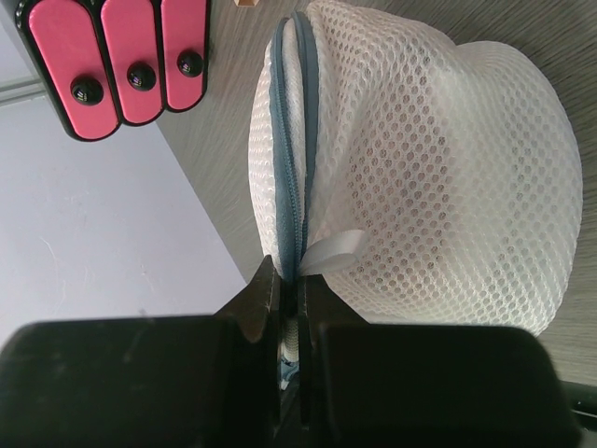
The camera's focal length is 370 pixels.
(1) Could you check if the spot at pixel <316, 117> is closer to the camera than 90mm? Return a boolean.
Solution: False
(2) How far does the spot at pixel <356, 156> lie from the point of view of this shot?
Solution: 5.0in
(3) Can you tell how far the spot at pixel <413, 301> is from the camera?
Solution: 5.7in
